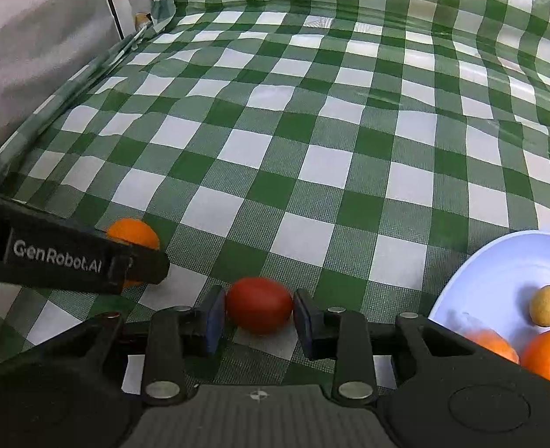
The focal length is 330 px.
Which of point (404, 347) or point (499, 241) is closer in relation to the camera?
point (404, 347)

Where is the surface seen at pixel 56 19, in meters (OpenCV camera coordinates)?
(-0.233, -0.220, 0.241)

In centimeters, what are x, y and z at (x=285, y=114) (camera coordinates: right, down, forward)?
(0.9, -8.8, 25.3)

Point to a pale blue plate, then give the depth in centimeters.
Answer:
(494, 261), 15.8 centimeters

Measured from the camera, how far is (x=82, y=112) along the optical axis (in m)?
0.276

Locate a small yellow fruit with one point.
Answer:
[548, 305]

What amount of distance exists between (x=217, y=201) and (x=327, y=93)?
138 mm

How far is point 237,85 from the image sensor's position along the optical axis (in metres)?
0.277

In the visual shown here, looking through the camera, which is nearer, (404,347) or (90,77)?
(404,347)

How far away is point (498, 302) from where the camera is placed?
0.516 feet

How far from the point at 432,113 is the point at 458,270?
152mm

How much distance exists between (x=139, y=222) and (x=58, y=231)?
98 millimetres

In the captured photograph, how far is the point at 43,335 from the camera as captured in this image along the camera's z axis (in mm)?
162

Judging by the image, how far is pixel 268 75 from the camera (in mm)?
286

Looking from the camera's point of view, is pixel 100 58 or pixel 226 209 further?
pixel 100 58

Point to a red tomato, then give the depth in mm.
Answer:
[260,304], 135 mm

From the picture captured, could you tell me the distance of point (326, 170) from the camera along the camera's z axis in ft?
0.738

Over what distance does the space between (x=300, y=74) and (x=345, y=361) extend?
0.913 feet

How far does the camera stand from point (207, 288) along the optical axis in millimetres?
185

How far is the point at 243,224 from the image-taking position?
0.207 meters
